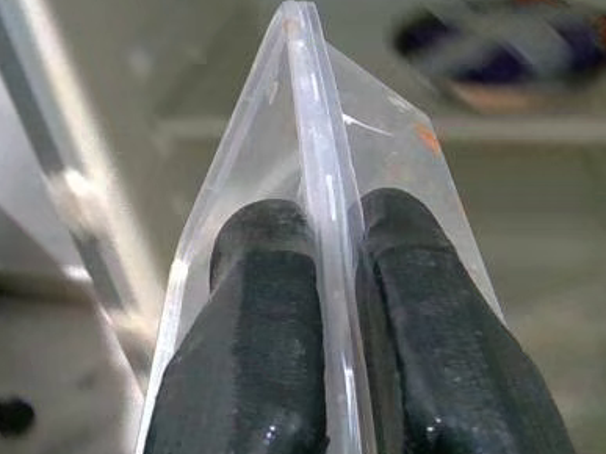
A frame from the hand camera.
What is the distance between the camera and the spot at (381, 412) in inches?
2.6 in
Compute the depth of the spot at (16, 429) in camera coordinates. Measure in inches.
39.1 in
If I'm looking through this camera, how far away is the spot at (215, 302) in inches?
2.8 in
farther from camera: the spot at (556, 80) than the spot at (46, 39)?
yes
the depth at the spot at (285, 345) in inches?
2.5 in
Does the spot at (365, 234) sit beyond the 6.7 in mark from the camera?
no
